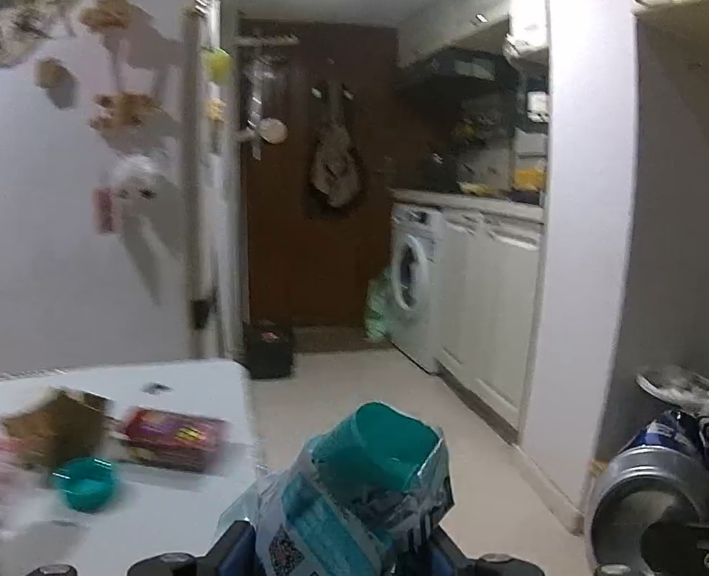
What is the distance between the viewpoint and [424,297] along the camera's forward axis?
2.730 meters

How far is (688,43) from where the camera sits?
119.9 centimetres

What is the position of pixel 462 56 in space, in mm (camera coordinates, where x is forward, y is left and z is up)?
(2586, -541, 1198)

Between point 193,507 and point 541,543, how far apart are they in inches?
53.66

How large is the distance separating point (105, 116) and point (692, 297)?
4.965ft

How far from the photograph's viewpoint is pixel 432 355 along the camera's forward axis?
2.695 meters

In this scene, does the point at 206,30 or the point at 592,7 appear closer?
the point at 206,30

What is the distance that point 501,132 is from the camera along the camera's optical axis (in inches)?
111.73

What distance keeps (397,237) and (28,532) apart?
281.5cm

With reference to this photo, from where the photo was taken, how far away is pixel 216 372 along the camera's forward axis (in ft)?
2.059

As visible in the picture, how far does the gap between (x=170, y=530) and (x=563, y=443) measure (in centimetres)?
148.8

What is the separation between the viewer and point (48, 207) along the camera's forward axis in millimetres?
1040

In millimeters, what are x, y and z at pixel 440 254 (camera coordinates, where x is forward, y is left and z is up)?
(2585, -406, 163)

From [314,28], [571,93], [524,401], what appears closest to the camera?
[571,93]

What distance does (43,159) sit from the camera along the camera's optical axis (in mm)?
1018

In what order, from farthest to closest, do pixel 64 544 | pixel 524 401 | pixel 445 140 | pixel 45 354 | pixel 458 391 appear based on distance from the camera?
1. pixel 445 140
2. pixel 458 391
3. pixel 524 401
4. pixel 45 354
5. pixel 64 544

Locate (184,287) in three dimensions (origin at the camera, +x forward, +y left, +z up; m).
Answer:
(1.150, 0.365, 0.010)

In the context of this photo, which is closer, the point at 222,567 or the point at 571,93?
the point at 222,567

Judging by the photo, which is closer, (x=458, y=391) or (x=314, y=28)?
(x=458, y=391)

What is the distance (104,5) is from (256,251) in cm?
225.6

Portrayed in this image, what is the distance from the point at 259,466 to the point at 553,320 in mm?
1413

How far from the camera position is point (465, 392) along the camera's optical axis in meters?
2.419

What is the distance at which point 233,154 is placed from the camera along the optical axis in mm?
2899
